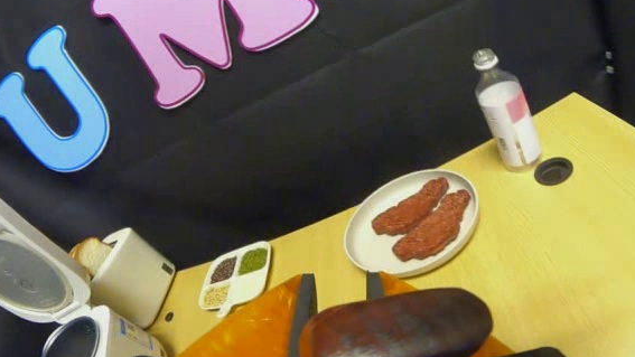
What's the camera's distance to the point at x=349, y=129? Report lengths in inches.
Roughly 26.2 inches from the viewpoint.
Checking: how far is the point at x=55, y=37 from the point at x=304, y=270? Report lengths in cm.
Somewhere around 69.5 centimetres.
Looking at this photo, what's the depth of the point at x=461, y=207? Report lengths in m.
Somewhere near 0.460 metres.
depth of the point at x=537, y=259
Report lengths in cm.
About 33.8 centimetres from the camera.
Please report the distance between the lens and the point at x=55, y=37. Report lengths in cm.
I'd estimate 53.4 centimetres.
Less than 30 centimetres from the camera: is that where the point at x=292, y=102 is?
no
